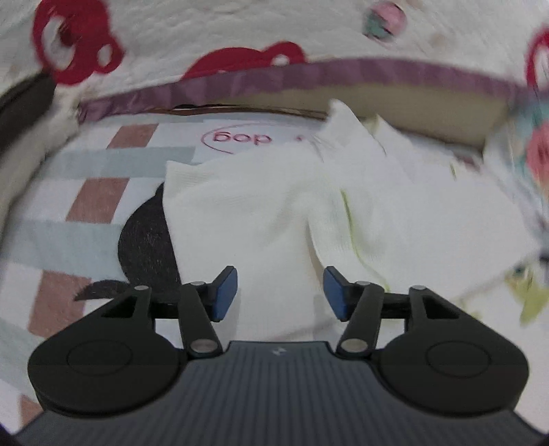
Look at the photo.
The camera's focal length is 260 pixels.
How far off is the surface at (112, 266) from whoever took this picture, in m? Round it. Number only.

0.20

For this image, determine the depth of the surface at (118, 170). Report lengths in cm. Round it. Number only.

29

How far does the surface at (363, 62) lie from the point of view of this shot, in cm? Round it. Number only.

35

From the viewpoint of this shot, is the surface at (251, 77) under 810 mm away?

Yes

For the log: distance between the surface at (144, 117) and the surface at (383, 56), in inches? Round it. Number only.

17

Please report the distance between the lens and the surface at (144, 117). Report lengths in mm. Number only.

382

